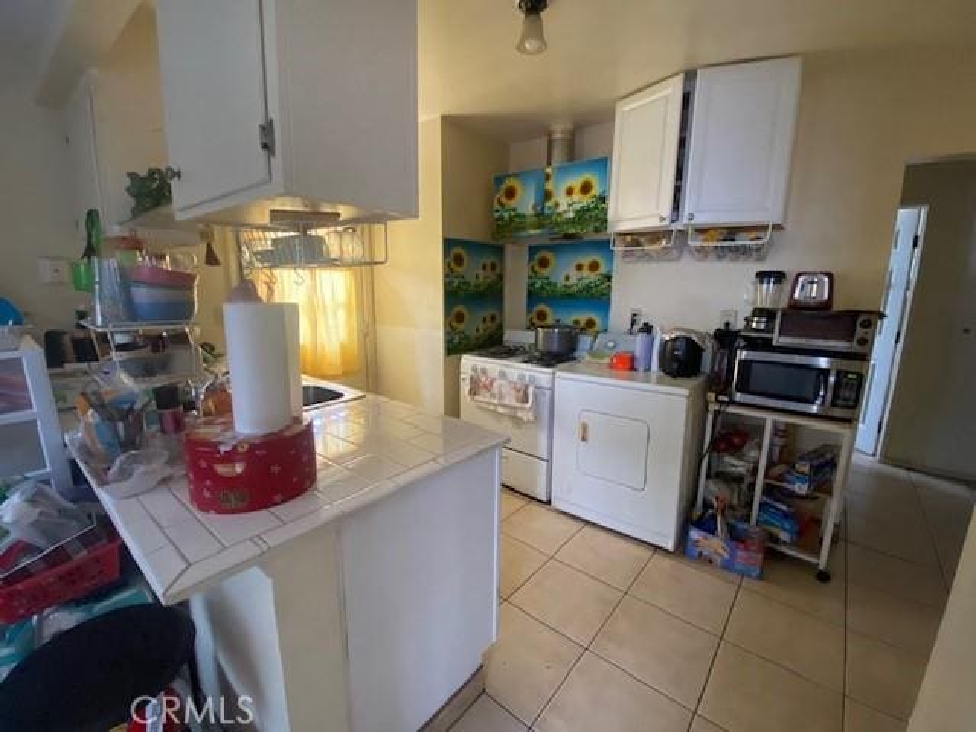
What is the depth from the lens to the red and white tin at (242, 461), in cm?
85.9
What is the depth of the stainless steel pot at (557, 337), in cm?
281.1
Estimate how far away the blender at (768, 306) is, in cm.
211.1
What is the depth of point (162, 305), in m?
1.090
